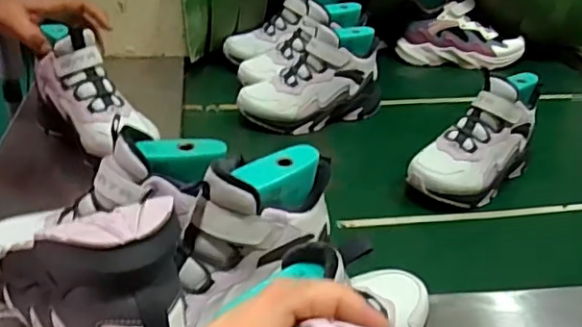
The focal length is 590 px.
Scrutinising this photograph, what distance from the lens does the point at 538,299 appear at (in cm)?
61.6

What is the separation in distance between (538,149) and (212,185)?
1069 millimetres

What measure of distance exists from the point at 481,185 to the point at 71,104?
535 mm

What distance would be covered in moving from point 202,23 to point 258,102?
21.9 cm

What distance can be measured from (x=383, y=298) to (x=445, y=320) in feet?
0.68

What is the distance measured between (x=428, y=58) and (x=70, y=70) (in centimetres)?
70.1

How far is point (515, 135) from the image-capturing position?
80.2cm

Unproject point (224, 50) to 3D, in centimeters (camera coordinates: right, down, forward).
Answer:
(-12.1, -20.5, 106.6)

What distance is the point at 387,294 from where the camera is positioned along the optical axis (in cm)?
48.8

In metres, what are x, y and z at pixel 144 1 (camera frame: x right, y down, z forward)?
(-0.247, -0.273, 0.990)

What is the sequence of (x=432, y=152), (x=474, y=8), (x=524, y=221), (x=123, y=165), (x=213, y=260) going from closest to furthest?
(x=213, y=260) → (x=123, y=165) → (x=432, y=152) → (x=524, y=221) → (x=474, y=8)

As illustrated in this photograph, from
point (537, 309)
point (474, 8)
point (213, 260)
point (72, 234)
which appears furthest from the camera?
point (474, 8)

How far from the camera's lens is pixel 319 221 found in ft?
1.70

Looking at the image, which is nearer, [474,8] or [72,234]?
[72,234]

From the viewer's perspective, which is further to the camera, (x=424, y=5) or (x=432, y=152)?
(x=424, y=5)

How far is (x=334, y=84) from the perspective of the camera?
91.0cm

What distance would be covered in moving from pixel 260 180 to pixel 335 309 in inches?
10.05

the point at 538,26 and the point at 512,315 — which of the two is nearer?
the point at 512,315

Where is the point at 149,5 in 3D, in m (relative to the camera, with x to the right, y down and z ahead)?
(-0.240, -0.268, 0.993)

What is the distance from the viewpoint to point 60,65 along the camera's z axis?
71.9 cm

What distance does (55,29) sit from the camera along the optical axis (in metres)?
0.75

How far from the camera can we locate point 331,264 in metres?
0.39

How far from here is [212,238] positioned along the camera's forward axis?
0.45 meters
